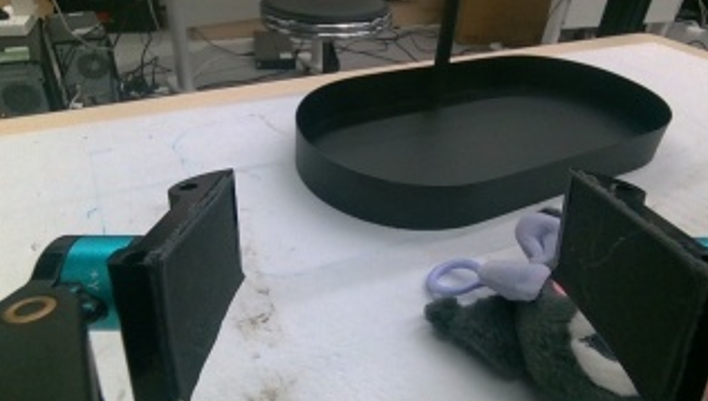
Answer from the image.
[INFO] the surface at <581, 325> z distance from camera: 16.8 cm
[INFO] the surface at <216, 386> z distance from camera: 18.8 cm
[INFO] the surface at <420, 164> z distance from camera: 33.5 cm
